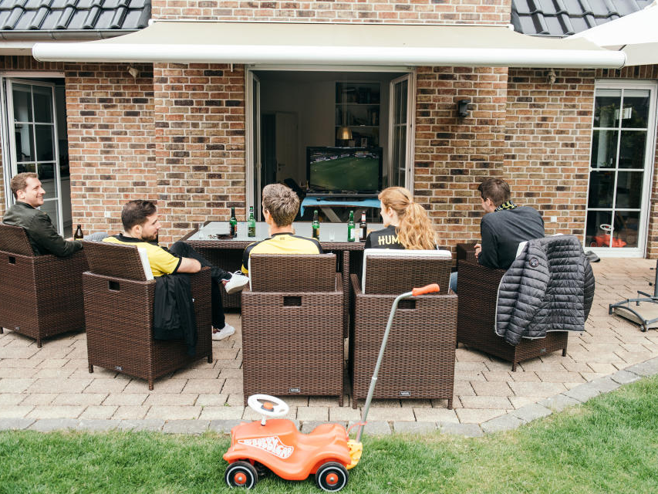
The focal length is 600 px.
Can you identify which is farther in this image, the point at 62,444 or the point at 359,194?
the point at 359,194

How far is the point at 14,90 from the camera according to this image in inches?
301

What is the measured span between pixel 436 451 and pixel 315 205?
5.19 meters

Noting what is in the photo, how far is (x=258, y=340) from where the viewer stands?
11.6 ft

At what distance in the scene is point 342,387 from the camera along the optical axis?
3652 millimetres

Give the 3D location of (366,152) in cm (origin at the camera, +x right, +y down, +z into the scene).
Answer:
(53, -132, 838)

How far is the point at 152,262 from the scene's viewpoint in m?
3.83

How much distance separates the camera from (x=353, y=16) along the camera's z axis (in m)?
6.03

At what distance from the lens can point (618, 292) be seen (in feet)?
20.7

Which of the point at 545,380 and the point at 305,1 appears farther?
the point at 305,1

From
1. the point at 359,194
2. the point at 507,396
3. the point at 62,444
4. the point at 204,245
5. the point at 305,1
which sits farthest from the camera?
the point at 359,194

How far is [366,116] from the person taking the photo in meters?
11.9

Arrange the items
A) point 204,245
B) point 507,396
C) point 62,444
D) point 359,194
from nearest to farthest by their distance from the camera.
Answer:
point 62,444 → point 507,396 → point 204,245 → point 359,194

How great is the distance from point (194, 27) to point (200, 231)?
6.34 ft

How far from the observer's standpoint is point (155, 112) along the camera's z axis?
6.24 metres

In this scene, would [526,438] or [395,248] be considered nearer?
[526,438]

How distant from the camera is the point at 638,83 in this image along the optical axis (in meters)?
7.67

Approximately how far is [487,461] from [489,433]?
0.34 meters

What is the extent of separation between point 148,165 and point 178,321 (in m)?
3.87

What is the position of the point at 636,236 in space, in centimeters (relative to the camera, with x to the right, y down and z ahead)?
(416, -14, 810)

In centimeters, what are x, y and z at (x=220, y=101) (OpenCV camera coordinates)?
(-113, -151, 624)

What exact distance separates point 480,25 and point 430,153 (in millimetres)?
1357

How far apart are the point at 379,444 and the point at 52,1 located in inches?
246
